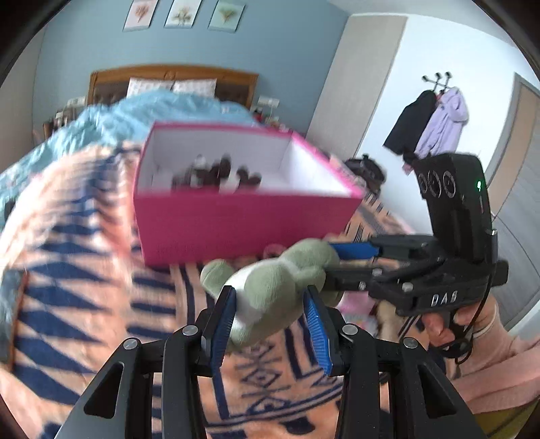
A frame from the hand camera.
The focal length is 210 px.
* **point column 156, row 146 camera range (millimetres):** 310
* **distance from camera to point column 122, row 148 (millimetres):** 410
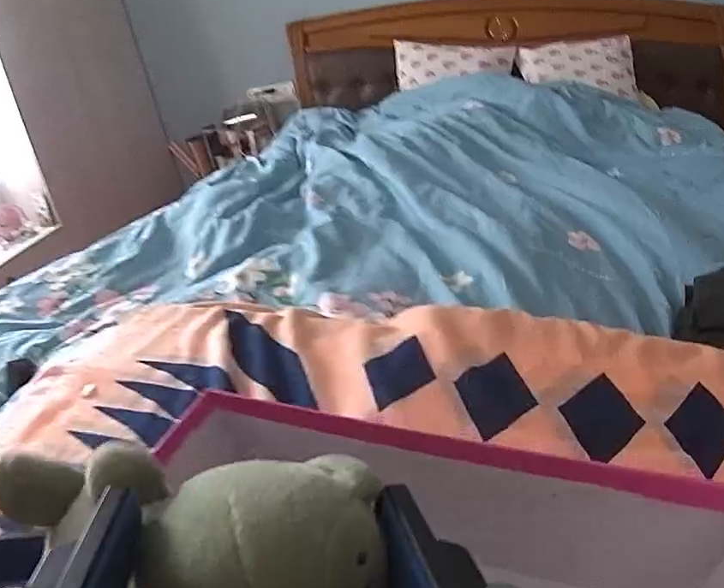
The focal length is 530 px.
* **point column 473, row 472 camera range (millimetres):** 227
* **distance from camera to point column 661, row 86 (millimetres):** 1483
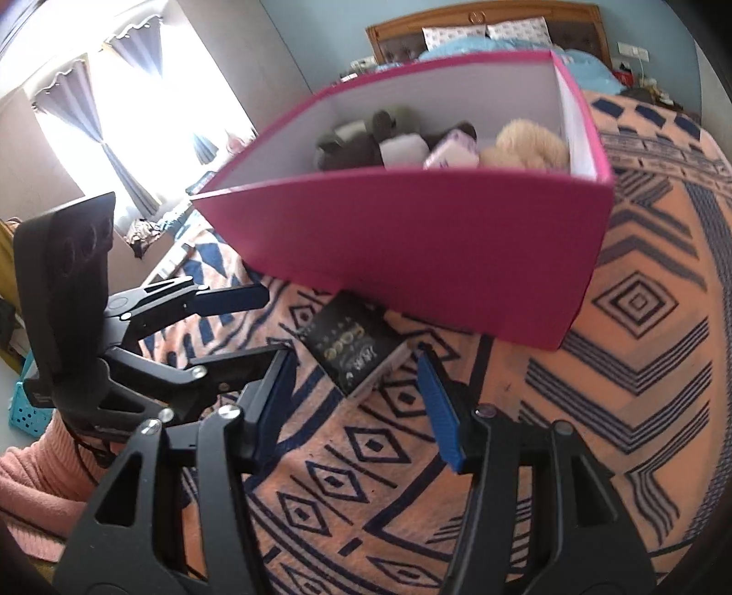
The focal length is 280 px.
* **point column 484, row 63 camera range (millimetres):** 189
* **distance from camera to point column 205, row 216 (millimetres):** 230
